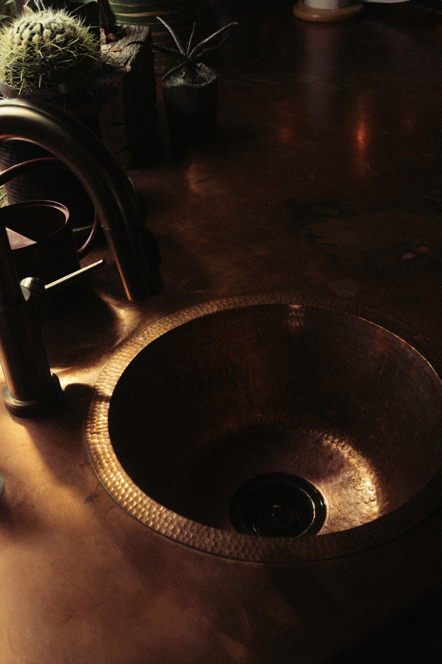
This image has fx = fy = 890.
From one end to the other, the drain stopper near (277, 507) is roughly 9 cm.
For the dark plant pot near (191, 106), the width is 6 cm.
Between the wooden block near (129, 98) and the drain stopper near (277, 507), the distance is 49 cm.
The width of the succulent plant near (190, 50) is 10 cm.
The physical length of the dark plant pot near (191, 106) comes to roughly 9 cm.
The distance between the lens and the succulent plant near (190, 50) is 106 cm.
